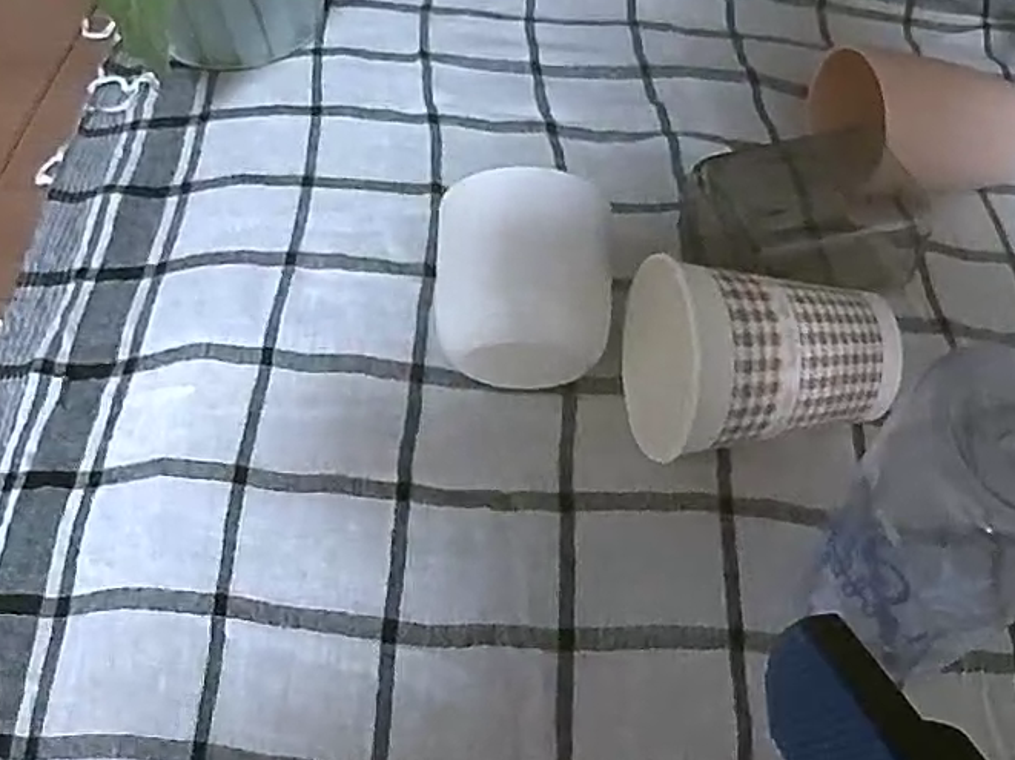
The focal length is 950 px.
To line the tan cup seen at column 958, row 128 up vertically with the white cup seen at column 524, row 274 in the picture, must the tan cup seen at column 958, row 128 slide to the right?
no
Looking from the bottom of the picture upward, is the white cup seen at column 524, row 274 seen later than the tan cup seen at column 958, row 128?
no
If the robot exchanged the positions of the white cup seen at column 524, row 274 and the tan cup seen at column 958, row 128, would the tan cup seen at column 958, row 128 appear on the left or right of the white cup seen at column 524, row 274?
left
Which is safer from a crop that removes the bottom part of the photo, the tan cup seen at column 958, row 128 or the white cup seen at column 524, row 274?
the tan cup
